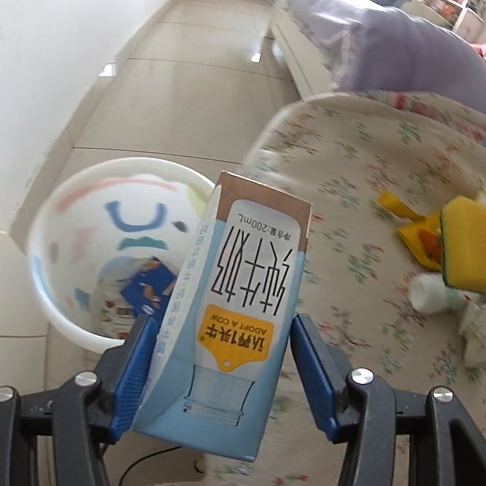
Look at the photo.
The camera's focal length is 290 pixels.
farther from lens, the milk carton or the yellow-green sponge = the yellow-green sponge
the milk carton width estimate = 4.8 centimetres
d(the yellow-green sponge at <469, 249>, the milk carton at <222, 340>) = 16.0 centimetres
